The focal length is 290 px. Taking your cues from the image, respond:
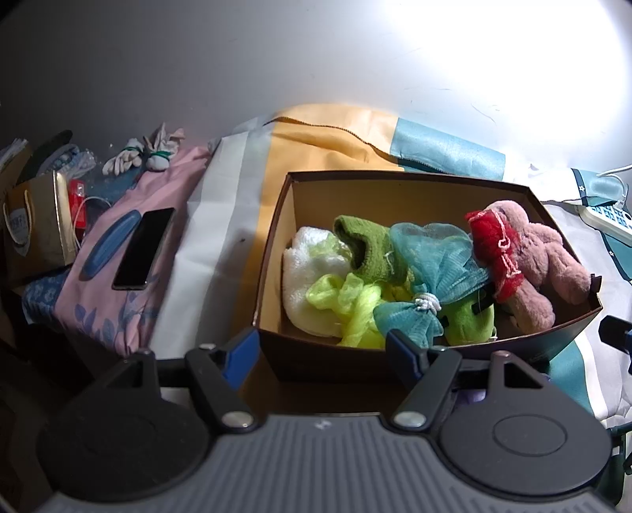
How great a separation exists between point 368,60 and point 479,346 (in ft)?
1.635

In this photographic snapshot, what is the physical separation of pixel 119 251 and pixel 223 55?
1.399 feet

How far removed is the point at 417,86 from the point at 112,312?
64.4 centimetres

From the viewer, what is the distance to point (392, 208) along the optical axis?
36.2cm

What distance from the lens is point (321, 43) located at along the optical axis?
426 millimetres

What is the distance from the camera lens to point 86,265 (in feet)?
1.255

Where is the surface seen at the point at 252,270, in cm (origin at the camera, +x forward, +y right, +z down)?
(38.4, -9.7, 1.1)

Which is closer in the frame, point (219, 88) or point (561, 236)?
point (561, 236)

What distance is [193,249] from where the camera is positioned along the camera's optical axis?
0.344 meters

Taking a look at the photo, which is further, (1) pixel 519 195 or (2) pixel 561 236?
(1) pixel 519 195

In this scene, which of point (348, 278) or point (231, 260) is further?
point (231, 260)

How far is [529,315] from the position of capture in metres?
0.225

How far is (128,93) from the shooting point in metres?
0.514

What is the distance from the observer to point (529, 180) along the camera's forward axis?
0.486 m

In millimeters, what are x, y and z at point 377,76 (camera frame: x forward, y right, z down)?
(458, 96, -343)

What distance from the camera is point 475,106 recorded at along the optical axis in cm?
45.7

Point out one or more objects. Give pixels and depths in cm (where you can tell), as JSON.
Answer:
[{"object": "pink plush bear", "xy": [533, 268], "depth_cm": 24.1}, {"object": "white towel", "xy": [308, 276], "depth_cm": 28.5}, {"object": "brown cardboard box", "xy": [395, 186], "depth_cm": 33.8}, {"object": "teal mesh puff", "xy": [431, 268]}, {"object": "gold paper bag", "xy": [36, 233]}, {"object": "yellow-green mesh puff", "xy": [348, 304]}]

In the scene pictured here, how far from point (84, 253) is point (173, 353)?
0.320 meters
